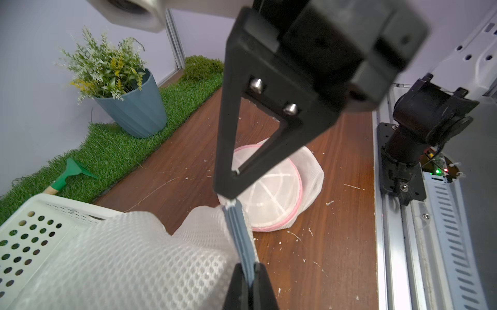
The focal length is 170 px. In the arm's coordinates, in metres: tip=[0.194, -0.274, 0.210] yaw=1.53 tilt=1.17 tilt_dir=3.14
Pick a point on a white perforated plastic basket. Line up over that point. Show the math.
White perforated plastic basket: pixel (49, 218)
Spot straight below the gripper: (249, 267)
Offset right in the picture ≈ -0.357 m
Offset up in the picture ≈ 0.108 m
Picture right, in the arm's axes = (cos(yaw), sin(yaw)) = (cos(1.53), sin(1.53)) = (0.041, 0.999)
Picture up, in the arm's axes = (-sin(yaw), cos(yaw)) = (-0.999, 0.041)
Move = offset right × picture right + offset up × picture up = -0.357 × (0.041, 0.999) + 0.108 × (-0.999, 0.041) = (-0.123, -0.352) m
Goal = tip + move = (0.194, -0.274) + (-0.123, -0.352) = (0.071, -0.626) m
Length of the move = √((-0.123)² + (-0.352)²) = 0.373 m
Lined up to begin with (within 0.02 m)? 0.373 ≥ 0.02, so no
